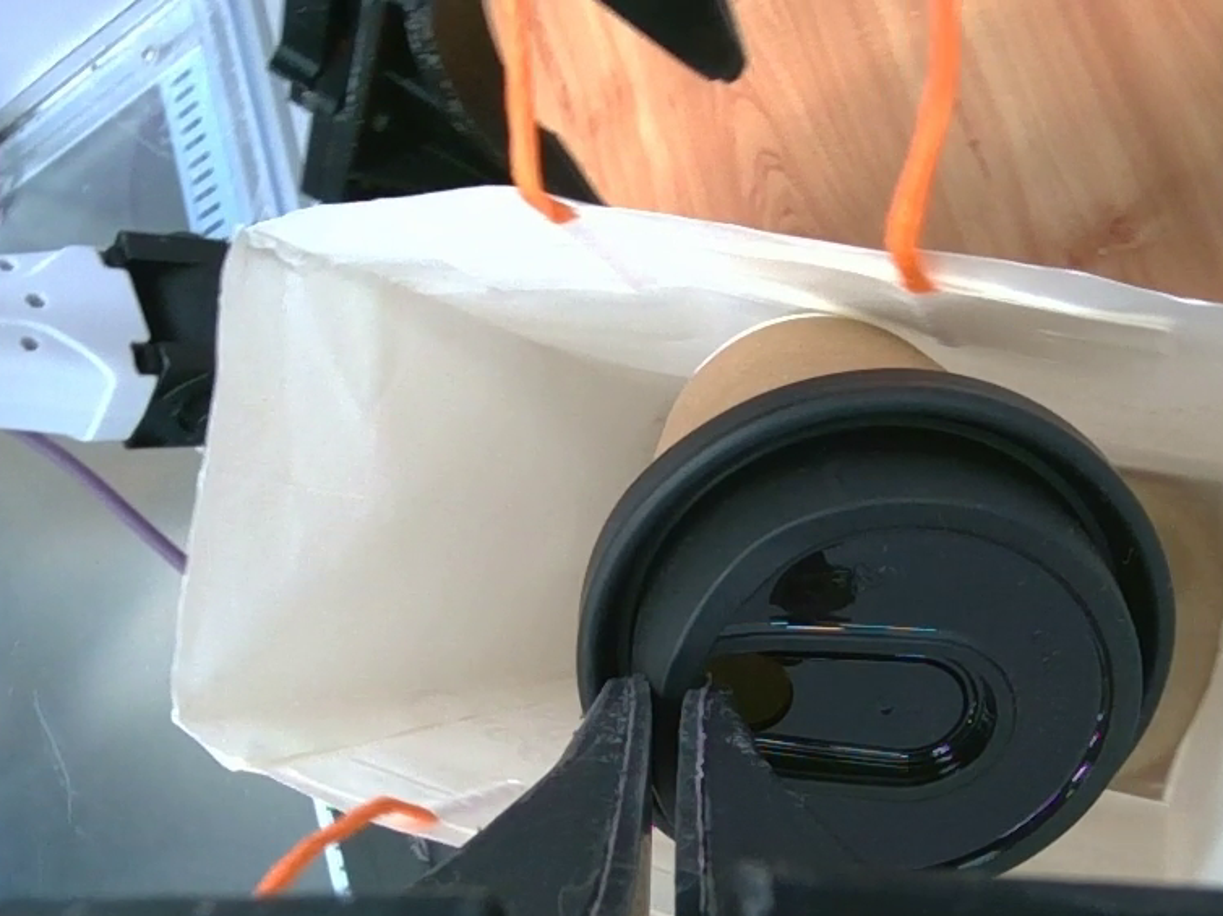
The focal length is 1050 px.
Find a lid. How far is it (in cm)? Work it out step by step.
Location: (881, 556)
Opposite edges: (655, 462), (1134, 739)
Size in pixels = √((1134 − 655)² + (739 − 462)²) = 553 px
Real size ≈ 7.6 cm
Distance = focal length × real size ÷ size in pixels = 1050 × 7.6 ÷ 553 = 14.4 cm
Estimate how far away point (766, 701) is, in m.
0.145
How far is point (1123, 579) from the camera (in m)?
0.146
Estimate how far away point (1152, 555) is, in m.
0.141
